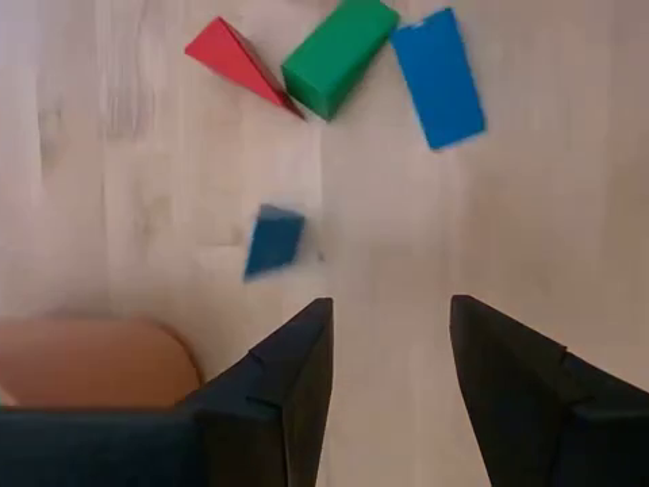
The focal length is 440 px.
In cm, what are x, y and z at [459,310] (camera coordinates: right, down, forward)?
(3.1, 1.5, 9.9)

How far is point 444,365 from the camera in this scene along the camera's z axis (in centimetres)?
22.8

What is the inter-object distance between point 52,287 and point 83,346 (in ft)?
0.376

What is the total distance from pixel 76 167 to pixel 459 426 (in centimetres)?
27.6

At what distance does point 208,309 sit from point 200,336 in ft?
0.059

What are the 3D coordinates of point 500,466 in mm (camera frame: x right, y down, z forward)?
(32, 40, 76)

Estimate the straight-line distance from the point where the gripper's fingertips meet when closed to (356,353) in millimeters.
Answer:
139

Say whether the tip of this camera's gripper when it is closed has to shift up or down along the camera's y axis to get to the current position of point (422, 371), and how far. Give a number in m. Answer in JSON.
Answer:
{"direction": "down", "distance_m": 0.048}

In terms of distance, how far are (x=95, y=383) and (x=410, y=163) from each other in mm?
177

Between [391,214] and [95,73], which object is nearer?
[391,214]

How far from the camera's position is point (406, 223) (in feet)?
0.749

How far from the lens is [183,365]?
25.2 cm

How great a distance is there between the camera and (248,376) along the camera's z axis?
68 millimetres

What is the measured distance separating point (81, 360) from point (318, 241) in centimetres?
12.4

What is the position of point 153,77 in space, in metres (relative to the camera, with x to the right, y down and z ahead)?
(-0.101, -0.098, 0.265)

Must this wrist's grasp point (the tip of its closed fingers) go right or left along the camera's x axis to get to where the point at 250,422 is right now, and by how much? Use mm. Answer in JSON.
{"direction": "left", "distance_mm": 25}

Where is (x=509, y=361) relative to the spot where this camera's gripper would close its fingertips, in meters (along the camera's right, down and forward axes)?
(0.014, -0.001, -0.038)

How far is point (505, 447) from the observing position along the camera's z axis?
0.242 ft

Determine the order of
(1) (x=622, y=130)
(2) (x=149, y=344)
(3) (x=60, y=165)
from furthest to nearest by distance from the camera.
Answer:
1. (3) (x=60, y=165)
2. (2) (x=149, y=344)
3. (1) (x=622, y=130)

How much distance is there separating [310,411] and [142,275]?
0.743ft

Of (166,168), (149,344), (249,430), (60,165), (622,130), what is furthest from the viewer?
(60,165)

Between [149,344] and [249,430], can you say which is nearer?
[249,430]

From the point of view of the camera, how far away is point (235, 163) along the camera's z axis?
0.831 feet

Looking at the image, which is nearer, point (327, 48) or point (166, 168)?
point (327, 48)

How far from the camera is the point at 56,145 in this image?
28.7 centimetres

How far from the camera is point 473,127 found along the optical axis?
0.213 metres

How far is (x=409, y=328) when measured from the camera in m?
0.232
